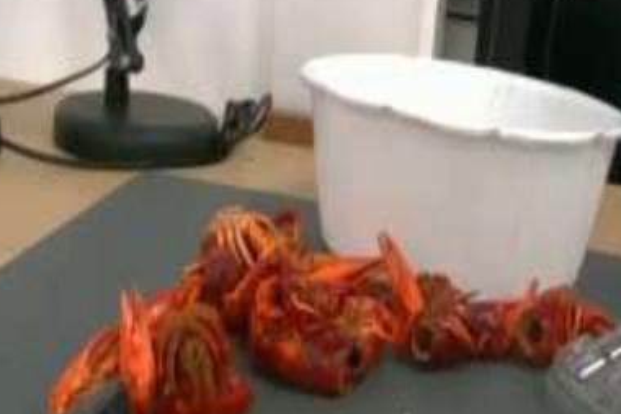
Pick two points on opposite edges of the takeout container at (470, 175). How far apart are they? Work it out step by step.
Actual span ≈ 18.2 cm
Opposite edges: (314, 131), (596, 211)
Apparent span = √((596 − 314)² + (211 − 131)²) = 293 px
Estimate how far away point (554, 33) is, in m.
2.65
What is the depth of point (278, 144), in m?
0.80
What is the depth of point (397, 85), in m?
0.64
